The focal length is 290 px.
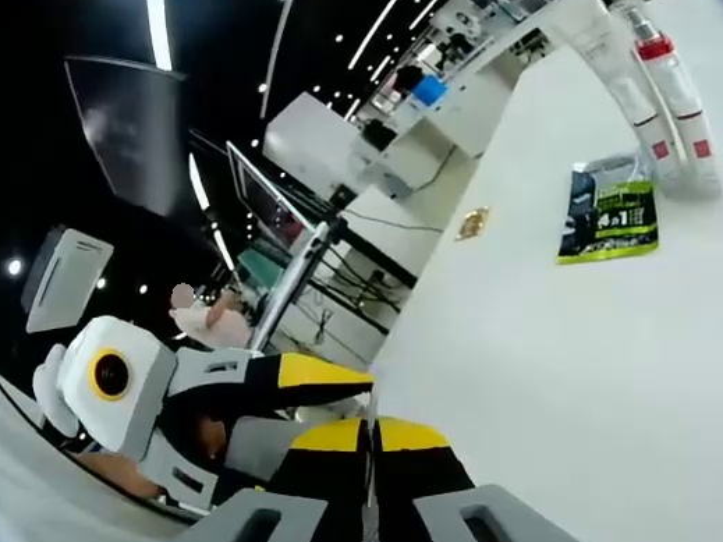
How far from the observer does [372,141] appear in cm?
357.8

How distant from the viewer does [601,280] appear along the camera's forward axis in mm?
191

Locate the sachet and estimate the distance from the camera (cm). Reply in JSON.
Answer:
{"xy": [609, 215], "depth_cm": 20.8}

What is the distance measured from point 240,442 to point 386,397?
0.888ft

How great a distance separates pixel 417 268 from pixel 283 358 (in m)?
2.09

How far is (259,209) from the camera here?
68.3 centimetres

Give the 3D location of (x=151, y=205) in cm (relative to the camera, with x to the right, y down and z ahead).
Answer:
(-66.6, -21.8, 74.6)

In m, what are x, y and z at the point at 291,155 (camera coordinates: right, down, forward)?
(-1.146, -1.915, 4.513)

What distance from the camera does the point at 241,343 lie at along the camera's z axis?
79.42 inches

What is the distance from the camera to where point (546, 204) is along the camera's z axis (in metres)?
0.32

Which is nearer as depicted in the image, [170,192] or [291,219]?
[291,219]

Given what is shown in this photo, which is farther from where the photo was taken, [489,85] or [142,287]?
[142,287]

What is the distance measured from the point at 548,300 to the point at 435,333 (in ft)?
0.54

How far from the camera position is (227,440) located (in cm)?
14.6

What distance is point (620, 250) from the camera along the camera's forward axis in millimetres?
182

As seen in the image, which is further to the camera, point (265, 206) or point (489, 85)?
point (489, 85)

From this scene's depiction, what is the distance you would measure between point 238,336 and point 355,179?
3187mm

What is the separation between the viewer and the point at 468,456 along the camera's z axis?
203 millimetres
